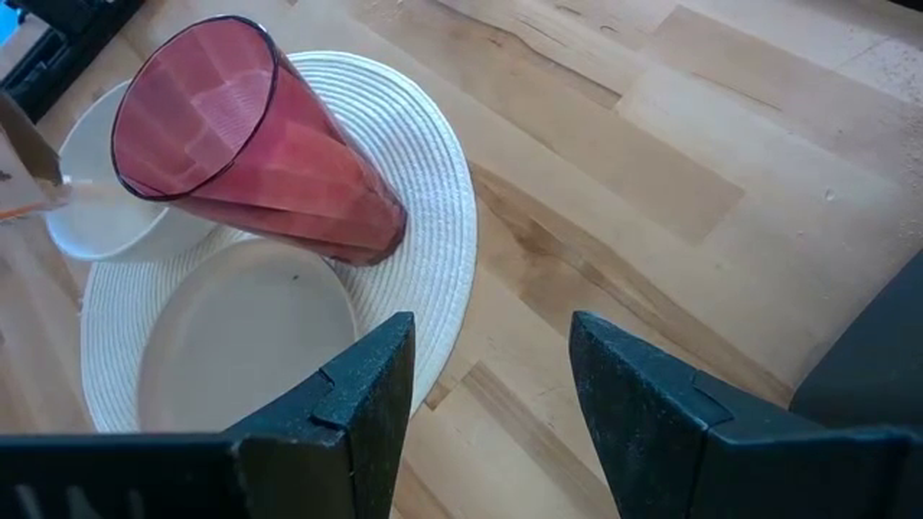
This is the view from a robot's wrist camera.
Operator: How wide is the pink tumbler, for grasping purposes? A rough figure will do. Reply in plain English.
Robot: The width across the pink tumbler works out to 8 cm.
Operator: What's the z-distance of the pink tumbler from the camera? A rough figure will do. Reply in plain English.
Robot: Measured from the camera, the pink tumbler is 25 cm away.
